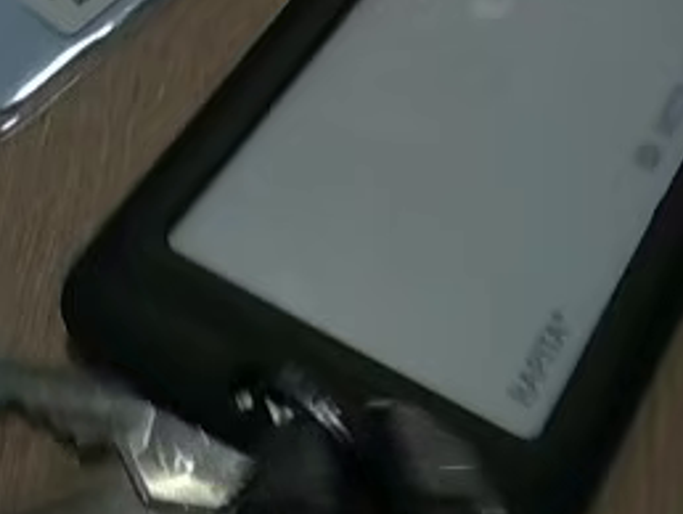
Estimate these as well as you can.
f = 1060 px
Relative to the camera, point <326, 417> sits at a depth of 5.1 inches.
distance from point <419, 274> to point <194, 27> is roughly 2.2 inches
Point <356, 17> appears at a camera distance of 6.4 inches.
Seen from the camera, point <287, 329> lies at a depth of 5.3 inches.
